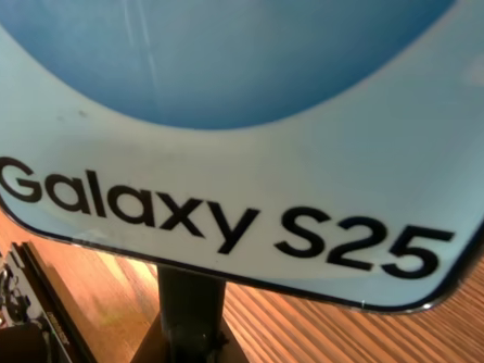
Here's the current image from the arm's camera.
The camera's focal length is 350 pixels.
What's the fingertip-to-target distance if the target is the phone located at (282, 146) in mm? 71mm
